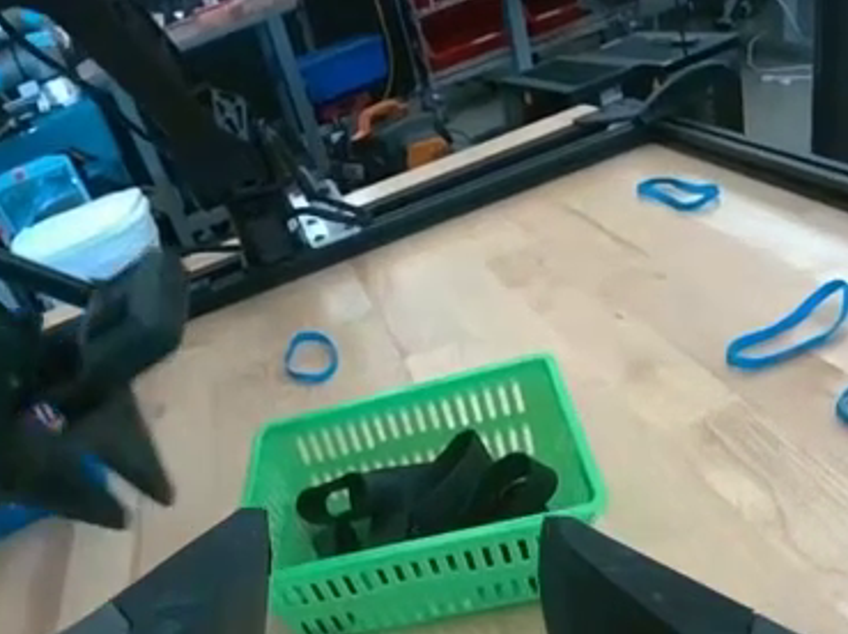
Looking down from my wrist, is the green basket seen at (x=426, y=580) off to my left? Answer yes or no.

No

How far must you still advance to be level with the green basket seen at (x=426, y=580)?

About 6.3 in

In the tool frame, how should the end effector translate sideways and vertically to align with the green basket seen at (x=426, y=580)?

Right by 0.9 in; down by 4.3 in

